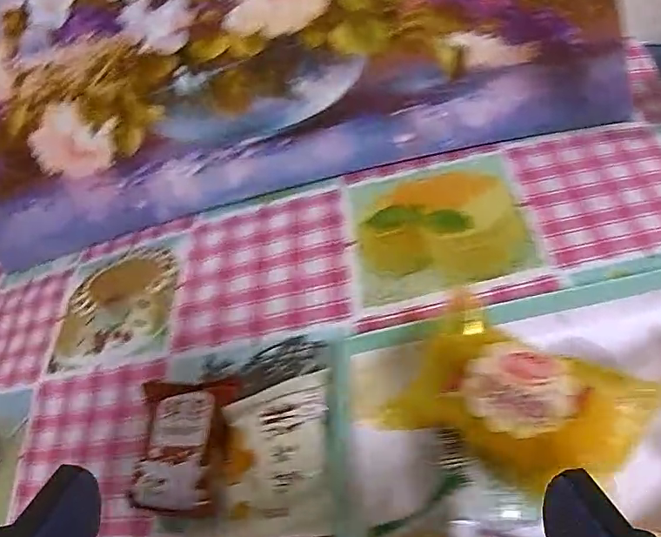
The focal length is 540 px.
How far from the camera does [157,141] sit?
1.310ft

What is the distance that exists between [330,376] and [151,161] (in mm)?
243

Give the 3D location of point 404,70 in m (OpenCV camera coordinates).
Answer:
(0.053, -0.142, 0.360)

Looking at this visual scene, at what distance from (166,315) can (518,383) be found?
0.261 meters

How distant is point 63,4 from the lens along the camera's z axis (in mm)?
338

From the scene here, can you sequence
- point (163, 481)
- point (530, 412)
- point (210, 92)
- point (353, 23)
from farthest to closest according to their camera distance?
point (210, 92) > point (353, 23) > point (163, 481) > point (530, 412)

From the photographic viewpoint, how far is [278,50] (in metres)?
0.358

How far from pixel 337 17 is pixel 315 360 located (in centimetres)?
23.1

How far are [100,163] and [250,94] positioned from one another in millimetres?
142

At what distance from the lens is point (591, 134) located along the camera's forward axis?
363 mm

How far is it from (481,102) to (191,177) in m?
0.231

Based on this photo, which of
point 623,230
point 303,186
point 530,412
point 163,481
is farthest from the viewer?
point 303,186

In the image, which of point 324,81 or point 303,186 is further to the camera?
point 303,186

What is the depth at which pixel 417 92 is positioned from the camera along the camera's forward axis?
1.208ft

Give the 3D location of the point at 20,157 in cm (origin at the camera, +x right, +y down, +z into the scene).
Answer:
(-27.3, -10.3, 41.0)

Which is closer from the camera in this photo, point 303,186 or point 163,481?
point 163,481

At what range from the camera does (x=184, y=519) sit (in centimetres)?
25.8

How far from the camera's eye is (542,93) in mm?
358

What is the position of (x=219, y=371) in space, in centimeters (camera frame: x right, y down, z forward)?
(-6.8, 6.3, 31.9)

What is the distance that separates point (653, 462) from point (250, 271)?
27.7 centimetres

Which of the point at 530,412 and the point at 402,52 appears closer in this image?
the point at 530,412

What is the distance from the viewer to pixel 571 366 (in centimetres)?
17.8

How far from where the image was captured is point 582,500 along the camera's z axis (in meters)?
0.085
